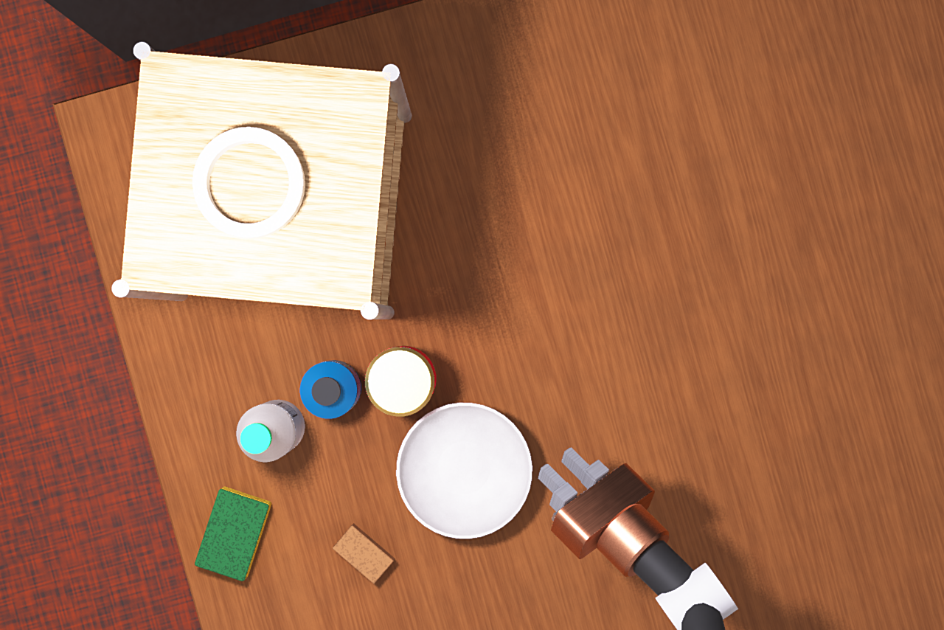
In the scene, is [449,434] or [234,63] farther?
[449,434]

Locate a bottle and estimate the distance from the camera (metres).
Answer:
(270,430), 1.989 metres

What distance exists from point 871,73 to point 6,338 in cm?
141.2

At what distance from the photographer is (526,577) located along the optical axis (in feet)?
7.208

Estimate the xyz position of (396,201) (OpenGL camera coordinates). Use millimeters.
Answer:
(-84, 126, -2184)

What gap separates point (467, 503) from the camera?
7.191 feet

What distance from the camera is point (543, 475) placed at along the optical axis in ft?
6.753

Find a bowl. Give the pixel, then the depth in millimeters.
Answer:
(464,471), 2193 millimeters

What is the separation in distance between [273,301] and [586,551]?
446 millimetres

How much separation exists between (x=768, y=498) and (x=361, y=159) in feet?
2.206

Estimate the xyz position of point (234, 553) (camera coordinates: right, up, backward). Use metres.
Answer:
(-0.260, -0.262, -2.161)

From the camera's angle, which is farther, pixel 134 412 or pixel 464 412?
pixel 134 412

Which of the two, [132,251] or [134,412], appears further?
[134,412]

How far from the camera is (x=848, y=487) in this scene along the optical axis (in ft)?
7.209

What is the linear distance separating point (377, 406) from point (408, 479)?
122 mm

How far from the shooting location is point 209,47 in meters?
2.964

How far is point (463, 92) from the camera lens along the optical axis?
2.199m

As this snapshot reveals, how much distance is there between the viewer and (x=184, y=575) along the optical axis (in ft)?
9.716

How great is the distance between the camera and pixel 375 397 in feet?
6.849
